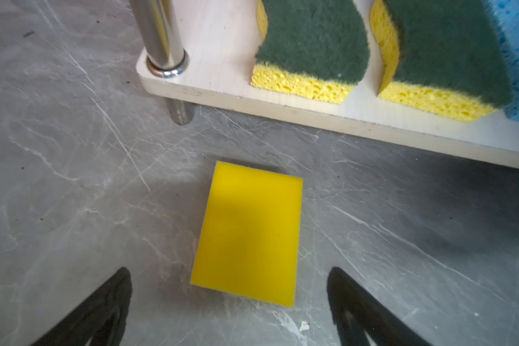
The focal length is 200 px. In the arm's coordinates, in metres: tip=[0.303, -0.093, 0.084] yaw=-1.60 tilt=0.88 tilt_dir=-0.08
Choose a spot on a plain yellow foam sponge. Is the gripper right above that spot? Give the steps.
Plain yellow foam sponge: pixel (246, 258)
Going straight down, the gripper lands at: (224, 275)
Error right in the image ≈ 0.015 m
Error up in the image ≈ 0.009 m
Image right, in the arm's axes = (cos(yaw), sin(yaw)) = (cos(-1.60), sin(-1.60)) = (-0.029, -1.000)
Image up, in the arm's axes = (-sin(yaw), cos(yaw)) = (1.000, -0.029)
Move = error right × image right + error up × image up = 0.015 × (-0.029, -1.000) + 0.009 × (1.000, -0.029) = (0.009, -0.015) m
New position = tip + move = (0.303, -0.093) + (0.009, -0.015) = (0.312, -0.108) m
Length of the move = √(0.009² + (-0.015)²) = 0.017 m
Lined up (within 0.02 m)? 0.017 < 0.02, so yes
